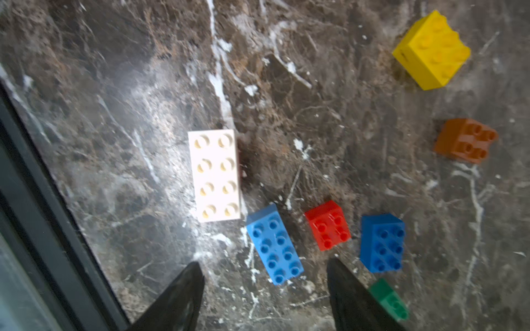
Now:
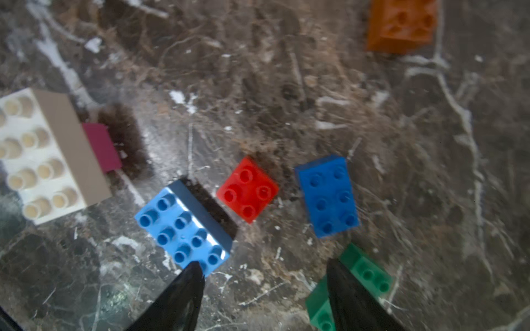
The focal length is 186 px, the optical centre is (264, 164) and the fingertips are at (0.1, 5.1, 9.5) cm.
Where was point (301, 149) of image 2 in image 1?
[370, 204]
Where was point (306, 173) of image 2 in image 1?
[376, 226]
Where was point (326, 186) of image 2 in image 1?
[389, 239]
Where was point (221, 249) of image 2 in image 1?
[300, 264]
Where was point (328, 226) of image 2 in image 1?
[382, 267]
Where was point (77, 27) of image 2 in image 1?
[243, 74]
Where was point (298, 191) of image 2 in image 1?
[359, 232]
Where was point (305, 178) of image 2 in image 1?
[375, 229]
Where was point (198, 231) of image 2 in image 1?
[286, 247]
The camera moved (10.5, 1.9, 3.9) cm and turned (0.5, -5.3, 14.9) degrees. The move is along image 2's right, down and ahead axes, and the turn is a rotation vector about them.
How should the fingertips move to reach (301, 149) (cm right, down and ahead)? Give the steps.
In image 1: (370, 204)
Lens distortion: small
Corrected for the turn = (370, 204) rotated by (-0.5, 5.3, -14.9) degrees = (402, 175)
Disparity in x = 402 − 301 = 101 px
Pixels from centre = 402 − 264 = 138 px
Depth = (focal length × move right − pixels from centre × move ahead) / disparity = (186 × 10.5 − 138 × 3.9) / 101 = (1953 − 538.2) / 101 = 1414.8 / 101 = 14.0 cm
Right of the camera = (x − centre x) × depth / focal length = (301 − 264) × 14.0 / 186 = 2.8 cm
Down from the camera = (y − centre y) × depth / focal length = (149 − 164) × 14.0 / 186 = -1.1 cm
From the fingertips = (right, down, depth) − fingertips = (2.8, -1.1, 14.0) − (0.1, 5.1, 9.5) = (2.7, -6.2, 4.5) cm
Between the fingers? no
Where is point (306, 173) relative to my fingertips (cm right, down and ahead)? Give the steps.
In image 1: (376, 226)
Lens distortion: small
Corrected for the turn = (376, 226) rotated by (-0.5, 5.3, -14.9) degrees = (415, 197)
Disparity in x = 415 − 306 = 109 px
Pixels from centre = 415 − 264 = 151 px
Depth = (focal length × move right − pixels from centre × move ahead) / disparity = (186 × 10.5 − 151 × 3.9) / 109 = (1953 − 588.9) / 109 = 1364.1 / 109 = 12.5 cm
Right of the camera = (x − centre x) × depth / focal length = (306 − 264) × 12.5 / 186 = 2.8 cm
Down from the camera = (y − centre y) × depth / focal length = (173 − 164) × 12.5 / 186 = 0.6 cm
From the fingertips = (right, down, depth) − fingertips = (2.8, 0.6, 12.5) − (0.1, 5.1, 9.5) = (2.7, -4.5, 3.0) cm
Between the fingers? no
